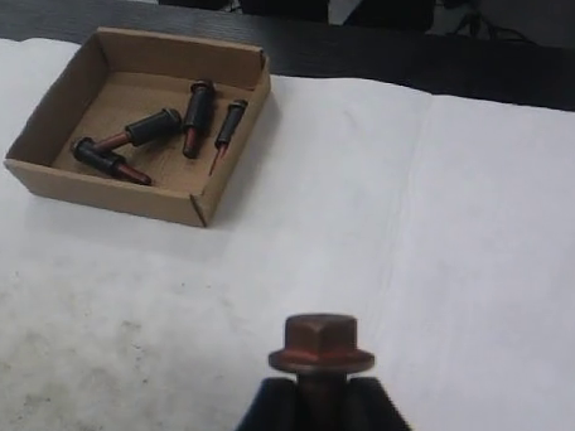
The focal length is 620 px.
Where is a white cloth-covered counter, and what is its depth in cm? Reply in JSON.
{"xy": [547, 291], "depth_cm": 40.4}
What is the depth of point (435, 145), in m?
0.479
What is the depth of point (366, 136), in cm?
48.9
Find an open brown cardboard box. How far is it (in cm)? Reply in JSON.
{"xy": [106, 190], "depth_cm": 44.7}
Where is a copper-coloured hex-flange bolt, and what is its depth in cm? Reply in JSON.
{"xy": [322, 342], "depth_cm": 11.3}
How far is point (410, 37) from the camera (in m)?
0.553
